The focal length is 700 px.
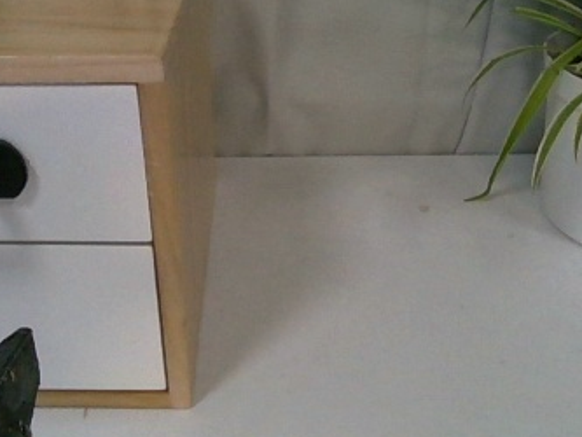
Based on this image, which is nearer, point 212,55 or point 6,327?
point 6,327

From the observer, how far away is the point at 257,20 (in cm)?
57.4

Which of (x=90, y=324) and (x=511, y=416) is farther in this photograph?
(x=511, y=416)

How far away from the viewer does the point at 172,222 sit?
0.322 meters

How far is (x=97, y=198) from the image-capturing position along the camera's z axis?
31.4cm

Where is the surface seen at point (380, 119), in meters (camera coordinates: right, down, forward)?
(0.082, -0.092, 0.649)

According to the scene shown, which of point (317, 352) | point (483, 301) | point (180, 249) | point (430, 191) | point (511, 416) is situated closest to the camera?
point (180, 249)

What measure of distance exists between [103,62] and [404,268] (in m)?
0.309

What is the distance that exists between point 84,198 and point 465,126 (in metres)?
0.436

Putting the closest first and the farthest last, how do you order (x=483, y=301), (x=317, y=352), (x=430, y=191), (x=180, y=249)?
(x=180, y=249) → (x=317, y=352) → (x=483, y=301) → (x=430, y=191)

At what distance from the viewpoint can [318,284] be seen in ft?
1.660

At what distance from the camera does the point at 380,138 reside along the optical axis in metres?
0.660

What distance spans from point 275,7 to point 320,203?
0.168m

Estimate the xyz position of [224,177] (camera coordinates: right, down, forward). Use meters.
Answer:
(-0.061, -0.038, 0.629)

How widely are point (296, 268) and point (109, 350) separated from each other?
18.4 cm

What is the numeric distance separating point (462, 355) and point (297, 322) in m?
0.107

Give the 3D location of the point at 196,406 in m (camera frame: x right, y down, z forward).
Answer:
(-0.055, 0.108, 0.403)

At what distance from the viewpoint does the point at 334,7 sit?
1.911ft

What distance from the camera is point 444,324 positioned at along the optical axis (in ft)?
1.560

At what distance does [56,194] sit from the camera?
312 millimetres

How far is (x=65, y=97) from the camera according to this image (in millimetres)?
287

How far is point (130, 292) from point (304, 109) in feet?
1.094

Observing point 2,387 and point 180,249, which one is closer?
point 2,387
